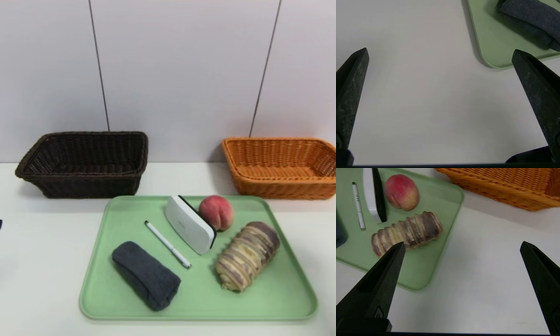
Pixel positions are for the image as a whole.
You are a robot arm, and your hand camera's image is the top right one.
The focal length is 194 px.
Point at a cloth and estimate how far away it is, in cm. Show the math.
Location: (535, 19)
Edge pixels: (527, 33), (544, 3)
Apparent span = √((544 - 527)² + (33 - 3)²) = 34 px
Real span ≈ 5.1 cm
Depth = focal length · real span / apparent span = 194 · 5.1 / 34 = 29.1 cm
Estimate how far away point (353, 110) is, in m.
0.097
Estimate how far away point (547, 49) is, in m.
0.335
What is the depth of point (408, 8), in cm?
33.0
